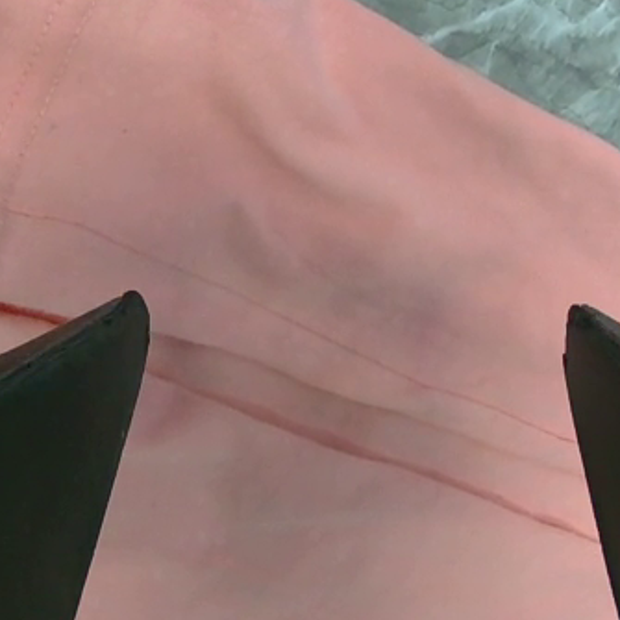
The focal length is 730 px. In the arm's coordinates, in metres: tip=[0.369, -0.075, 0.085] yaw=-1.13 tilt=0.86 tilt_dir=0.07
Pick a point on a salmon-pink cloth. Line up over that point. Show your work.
Salmon-pink cloth: pixel (358, 235)
Where the gripper would land: (270, 271)
Offset right in the picture ≈ 0.027 m
Offset up in the picture ≈ 0.010 m
Picture right, in the arm's axes = (cos(yaw), sin(yaw)) = (cos(-1.13), sin(-1.13)) = (0.427, -0.904)
Picture up, in the arm's axes = (-sin(yaw), cos(yaw)) = (0.904, 0.427)
Move = offset right × picture right + offset up × picture up = 0.027 × (0.427, -0.904) + 0.010 × (0.904, 0.427) = (0.021, -0.020) m
Target = tip + move = (0.369, -0.075) + (0.021, -0.020) = (0.390, -0.095) m
Distance to move = √(0.021² + (-0.020)²) = 0.029 m
Lined up already (within 0.02 m)? 0.029 ≥ 0.02, so no
